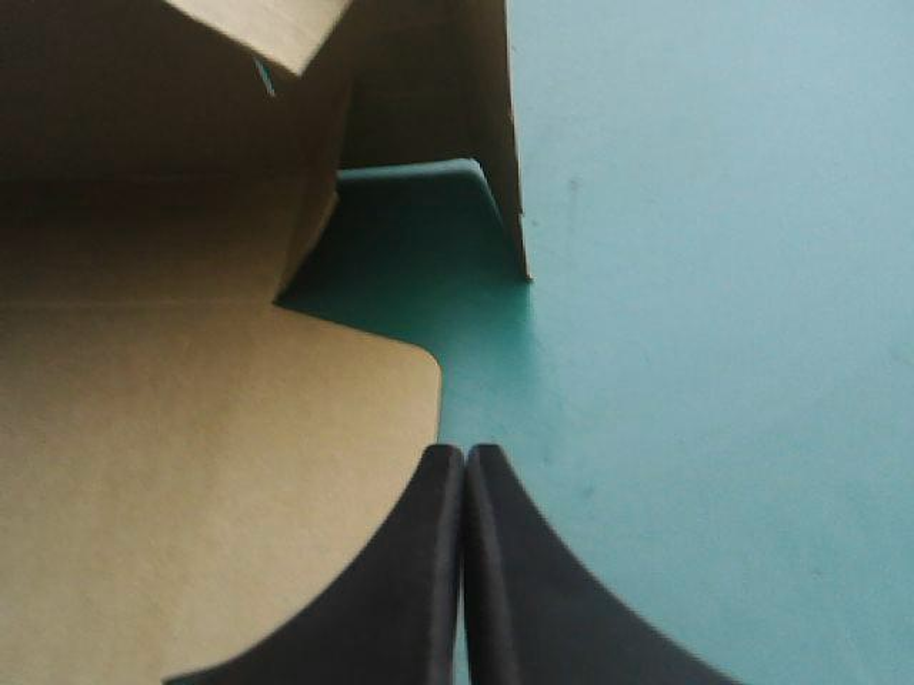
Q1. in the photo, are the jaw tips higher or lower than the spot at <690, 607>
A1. Higher.

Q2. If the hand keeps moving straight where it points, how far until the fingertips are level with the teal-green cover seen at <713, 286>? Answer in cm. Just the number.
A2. 23.5

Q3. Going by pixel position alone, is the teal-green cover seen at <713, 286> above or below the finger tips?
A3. Above.

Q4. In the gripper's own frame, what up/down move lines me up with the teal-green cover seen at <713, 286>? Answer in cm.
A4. down: 4.2

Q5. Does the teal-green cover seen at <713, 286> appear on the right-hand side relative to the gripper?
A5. Yes.

